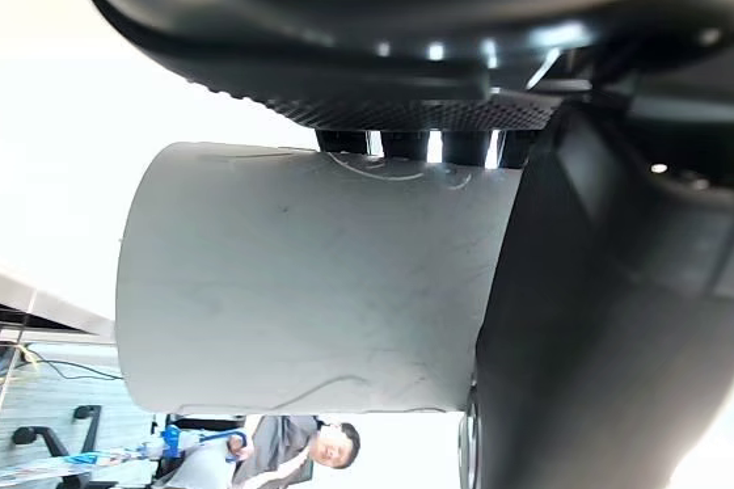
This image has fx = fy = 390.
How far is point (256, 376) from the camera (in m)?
0.085
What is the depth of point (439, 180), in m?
0.089
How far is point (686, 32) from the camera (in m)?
0.042
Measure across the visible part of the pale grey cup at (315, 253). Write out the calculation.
True size ≈ 6.0 cm
Edge pixels: (304, 411), (323, 154)
Apparent size = √((323 - 304)² + (411 - 154)²) = 258 px
